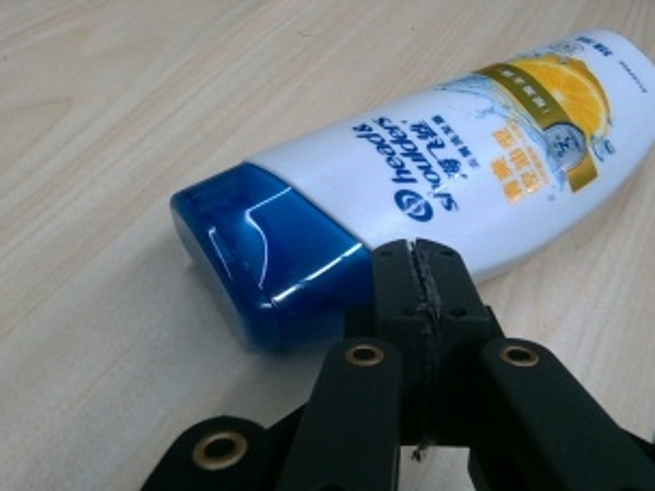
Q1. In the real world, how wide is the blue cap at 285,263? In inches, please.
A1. 1.3 inches

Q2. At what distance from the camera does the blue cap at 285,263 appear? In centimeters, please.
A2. 10.9 centimeters

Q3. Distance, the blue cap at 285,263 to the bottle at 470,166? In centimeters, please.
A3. 5.7 centimeters

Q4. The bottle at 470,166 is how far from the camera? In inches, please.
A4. 5.1 inches

